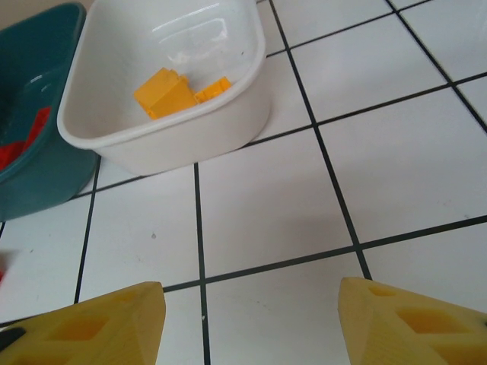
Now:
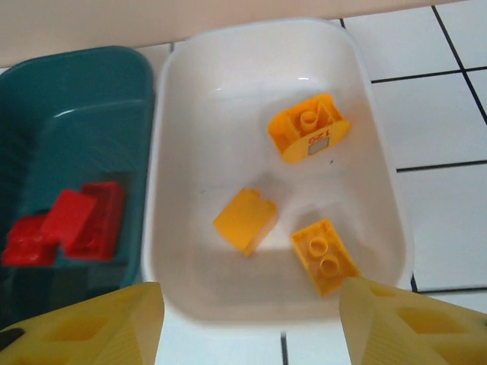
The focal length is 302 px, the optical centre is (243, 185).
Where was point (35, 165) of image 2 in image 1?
[12, 118]
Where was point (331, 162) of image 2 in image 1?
[242, 53]
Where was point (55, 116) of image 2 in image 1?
[31, 82]
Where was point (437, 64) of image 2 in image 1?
out of view
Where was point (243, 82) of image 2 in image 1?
[171, 19]
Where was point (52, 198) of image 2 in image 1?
[23, 137]
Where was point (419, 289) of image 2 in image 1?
[318, 121]
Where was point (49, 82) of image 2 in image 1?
[17, 49]
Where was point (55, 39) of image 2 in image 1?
hidden
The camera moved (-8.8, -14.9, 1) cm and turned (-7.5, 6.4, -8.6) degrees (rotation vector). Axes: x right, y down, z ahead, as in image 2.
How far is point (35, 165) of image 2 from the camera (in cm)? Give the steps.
Same point in image 1: (12, 118)
Lens distortion: small
With the camera's turn undone = (12, 118) rotated by (7.5, -6.4, 8.6) degrees = (-42, 23)
Disparity in y = 23 - 165 = -142 px
Pixels from centre = 23 - 185 = -162 px
Depth = (focal length * move down - pixels from centre * move ahead) / disparity = (302 * (-14.9) - (-162) * 1) / (-142) = (-4499.8 - (-162)) / (-142) = -4337.8 / (-142) = 30.5 cm
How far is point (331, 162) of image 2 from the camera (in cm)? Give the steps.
Same point in image 1: (242, 53)
Lens distortion: small
With the camera's turn undone = (242, 53) rotated by (7.5, -6.4, 8.6) degrees = (231, 1)
Disparity in y = 1 - 162 = -161 px
Pixels from centre = 1 - 185 = -184 px
Depth = (focal length * move down - pixels from centre * move ahead) / disparity = (302 * (-14.9) - (-184) * 1) / (-161) = (-4499.8 - (-184)) / (-161) = -4315.8 / (-161) = 26.8 cm
